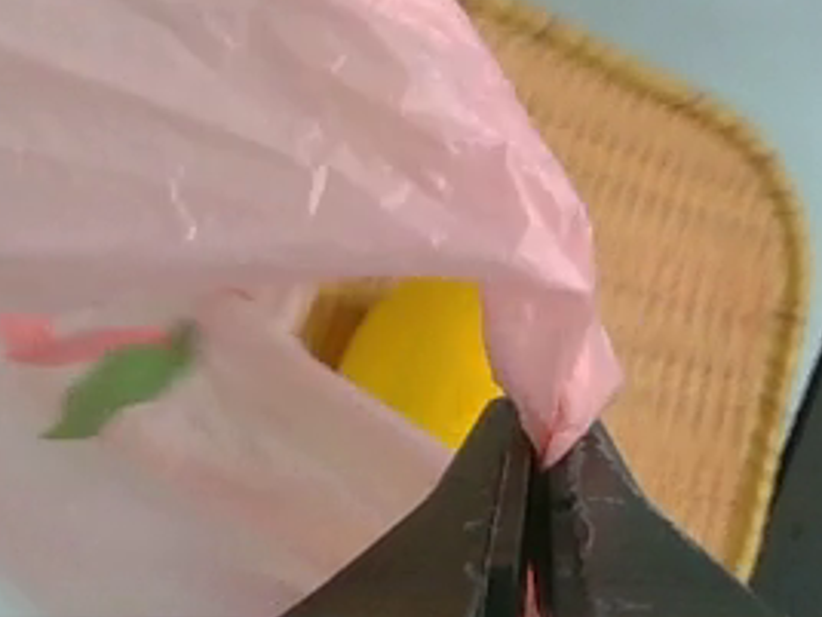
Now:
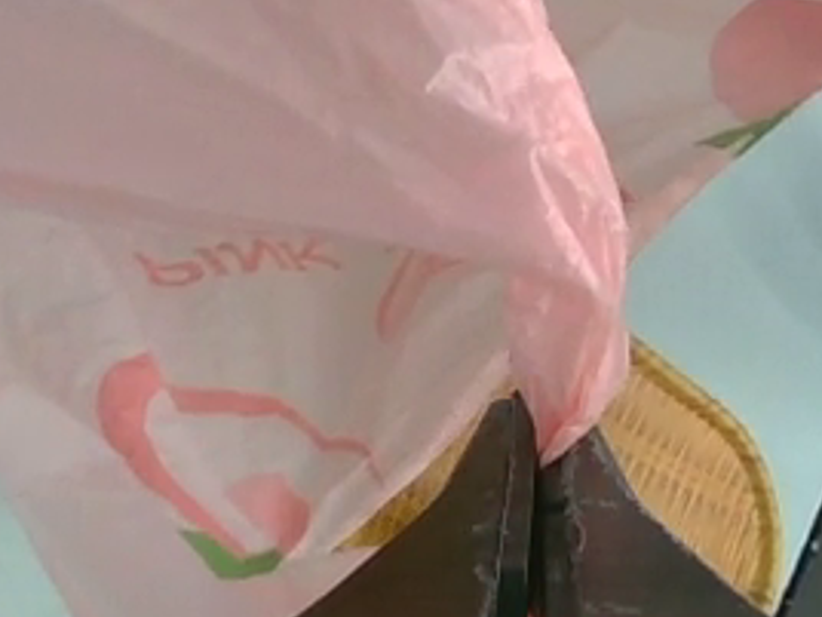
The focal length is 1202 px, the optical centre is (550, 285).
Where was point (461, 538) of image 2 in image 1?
on the gripper
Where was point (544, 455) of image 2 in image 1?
on the gripper
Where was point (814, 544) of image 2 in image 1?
out of view
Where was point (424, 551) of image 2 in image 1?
on the gripper
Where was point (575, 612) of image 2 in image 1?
on the gripper
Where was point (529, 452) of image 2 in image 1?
on the gripper
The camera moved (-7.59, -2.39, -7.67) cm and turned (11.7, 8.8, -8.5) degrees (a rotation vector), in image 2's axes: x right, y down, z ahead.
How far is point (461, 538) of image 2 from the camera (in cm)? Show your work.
In image 1: it moves with the camera, so can't triangulate
Depth ≈ 10.1 cm
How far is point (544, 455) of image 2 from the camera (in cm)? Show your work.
In image 1: it moves with the camera, so can't triangulate
Depth ≈ 12.9 cm
